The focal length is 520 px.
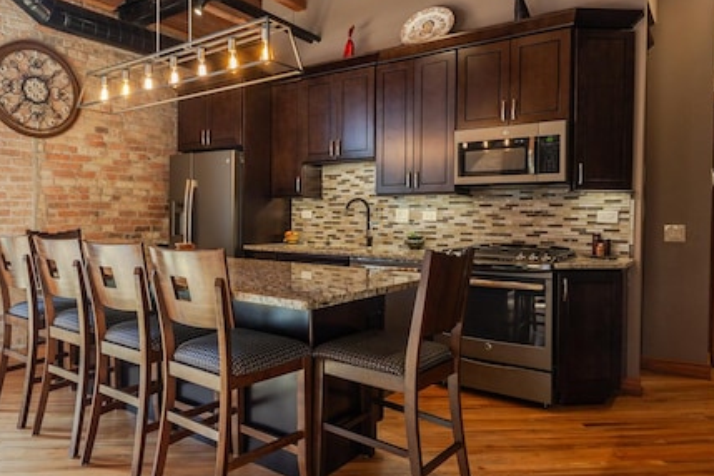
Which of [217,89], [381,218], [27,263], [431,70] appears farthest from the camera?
[381,218]

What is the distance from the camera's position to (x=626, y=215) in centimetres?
355

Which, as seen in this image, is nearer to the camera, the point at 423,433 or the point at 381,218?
the point at 423,433

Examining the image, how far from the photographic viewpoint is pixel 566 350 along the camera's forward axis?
3235 mm

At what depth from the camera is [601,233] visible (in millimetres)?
3634

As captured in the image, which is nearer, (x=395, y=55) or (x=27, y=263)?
(x=27, y=263)

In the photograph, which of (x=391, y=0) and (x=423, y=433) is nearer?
(x=423, y=433)

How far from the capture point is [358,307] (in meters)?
2.49

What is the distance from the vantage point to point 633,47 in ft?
11.0

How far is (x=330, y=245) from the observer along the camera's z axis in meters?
4.80

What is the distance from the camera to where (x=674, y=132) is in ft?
12.7

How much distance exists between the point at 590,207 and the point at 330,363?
2.44m

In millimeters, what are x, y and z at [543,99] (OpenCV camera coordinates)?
(1232, -929, 3441)

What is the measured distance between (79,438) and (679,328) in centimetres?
396

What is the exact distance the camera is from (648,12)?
3456mm

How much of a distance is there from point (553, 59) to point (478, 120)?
2.06ft

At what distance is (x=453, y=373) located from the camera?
220cm

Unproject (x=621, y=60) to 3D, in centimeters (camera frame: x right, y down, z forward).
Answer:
(171, -115, 336)

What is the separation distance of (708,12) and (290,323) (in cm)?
370

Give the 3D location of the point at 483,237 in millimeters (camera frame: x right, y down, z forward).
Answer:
(980, -16, 4099)

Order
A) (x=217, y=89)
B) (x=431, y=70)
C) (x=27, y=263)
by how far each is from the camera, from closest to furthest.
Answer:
(x=27, y=263) → (x=217, y=89) → (x=431, y=70)

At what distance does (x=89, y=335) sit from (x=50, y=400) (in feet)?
3.44

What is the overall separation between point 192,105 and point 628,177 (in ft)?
12.9
